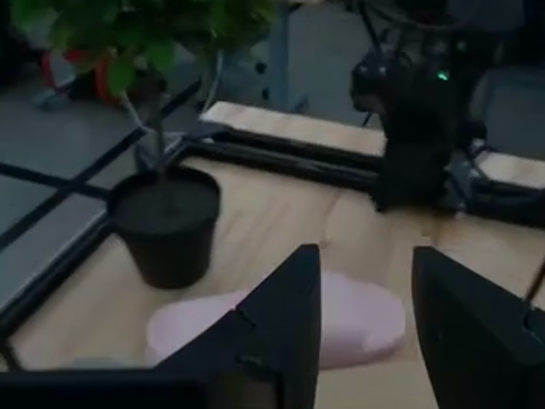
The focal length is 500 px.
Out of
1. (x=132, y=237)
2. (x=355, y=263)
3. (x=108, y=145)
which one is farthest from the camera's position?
(x=108, y=145)

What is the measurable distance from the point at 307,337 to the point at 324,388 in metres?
0.370

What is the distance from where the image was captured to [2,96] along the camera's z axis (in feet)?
10.525

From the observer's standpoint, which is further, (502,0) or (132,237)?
(132,237)

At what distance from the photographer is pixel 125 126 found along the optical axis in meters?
2.935

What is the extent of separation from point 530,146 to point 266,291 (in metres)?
2.803

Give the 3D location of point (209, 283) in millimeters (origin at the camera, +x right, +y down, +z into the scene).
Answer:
(-72, 92, 593)

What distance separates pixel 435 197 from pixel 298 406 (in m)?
0.662

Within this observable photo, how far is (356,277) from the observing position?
59.9cm

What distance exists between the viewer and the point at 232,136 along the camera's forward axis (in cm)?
84.2

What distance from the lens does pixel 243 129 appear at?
857mm

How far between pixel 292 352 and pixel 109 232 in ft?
2.097

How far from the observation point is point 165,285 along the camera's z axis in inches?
22.90

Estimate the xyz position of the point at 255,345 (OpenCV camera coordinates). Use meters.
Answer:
(-0.002, 0.018, 0.064)

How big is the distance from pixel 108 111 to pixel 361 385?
9.704 feet

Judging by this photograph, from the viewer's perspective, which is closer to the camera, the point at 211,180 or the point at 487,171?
the point at 211,180

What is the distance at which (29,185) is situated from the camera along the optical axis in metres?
2.444

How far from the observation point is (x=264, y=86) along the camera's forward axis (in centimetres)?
331.4

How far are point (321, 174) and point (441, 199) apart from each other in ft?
0.609

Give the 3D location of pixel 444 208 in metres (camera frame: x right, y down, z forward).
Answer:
(0.247, 0.006, 0.693)

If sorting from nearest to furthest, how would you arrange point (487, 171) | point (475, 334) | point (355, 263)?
point (475, 334) → point (355, 263) → point (487, 171)

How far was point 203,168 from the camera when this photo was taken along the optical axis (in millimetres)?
791
